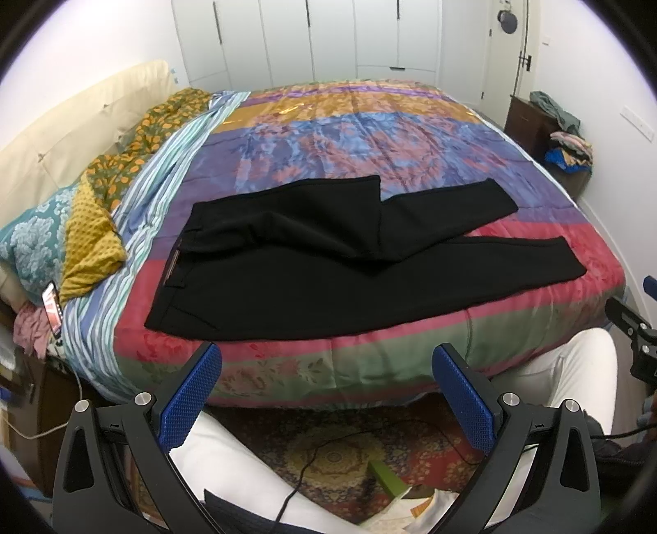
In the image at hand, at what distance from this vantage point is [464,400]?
0.239ft

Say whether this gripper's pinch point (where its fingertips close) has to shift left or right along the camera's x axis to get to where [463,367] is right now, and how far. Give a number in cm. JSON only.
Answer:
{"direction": "right", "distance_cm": 5.4}

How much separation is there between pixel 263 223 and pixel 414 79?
238.1 cm

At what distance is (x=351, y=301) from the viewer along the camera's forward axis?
1.238 feet

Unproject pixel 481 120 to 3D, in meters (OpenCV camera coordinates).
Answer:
(0.748, -0.716, 0.874)

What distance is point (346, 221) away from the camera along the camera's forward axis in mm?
426

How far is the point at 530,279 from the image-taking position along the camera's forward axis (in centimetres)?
35.2

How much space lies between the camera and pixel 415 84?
128.1cm

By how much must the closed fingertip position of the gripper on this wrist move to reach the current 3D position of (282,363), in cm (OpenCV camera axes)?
(-5.8, 9.5, 20.7)

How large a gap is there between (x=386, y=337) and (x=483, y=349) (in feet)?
0.560

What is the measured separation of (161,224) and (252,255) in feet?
1.109

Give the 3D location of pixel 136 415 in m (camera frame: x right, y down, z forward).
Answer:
(-0.059, 0.046, 0.054)

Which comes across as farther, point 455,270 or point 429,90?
point 429,90

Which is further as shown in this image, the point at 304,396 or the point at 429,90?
the point at 429,90

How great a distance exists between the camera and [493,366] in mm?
352

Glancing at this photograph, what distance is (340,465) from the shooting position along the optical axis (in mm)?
577

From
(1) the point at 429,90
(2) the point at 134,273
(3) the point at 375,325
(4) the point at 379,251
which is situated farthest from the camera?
(1) the point at 429,90

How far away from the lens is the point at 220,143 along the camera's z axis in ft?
2.637

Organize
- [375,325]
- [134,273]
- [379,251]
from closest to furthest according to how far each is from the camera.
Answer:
[375,325], [379,251], [134,273]

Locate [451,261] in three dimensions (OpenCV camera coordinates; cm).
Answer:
(22.6, -1.8, 41.0)

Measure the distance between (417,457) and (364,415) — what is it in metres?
0.223

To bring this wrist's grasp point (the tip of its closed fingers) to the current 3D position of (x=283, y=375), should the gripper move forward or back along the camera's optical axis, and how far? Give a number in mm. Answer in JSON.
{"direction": "forward", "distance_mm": 207}

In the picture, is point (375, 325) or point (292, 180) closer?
point (375, 325)

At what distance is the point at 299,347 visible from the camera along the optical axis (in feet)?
1.124

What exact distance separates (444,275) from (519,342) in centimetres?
19.5

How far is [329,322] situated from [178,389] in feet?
0.965

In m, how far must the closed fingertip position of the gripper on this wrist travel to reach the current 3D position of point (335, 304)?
0.247
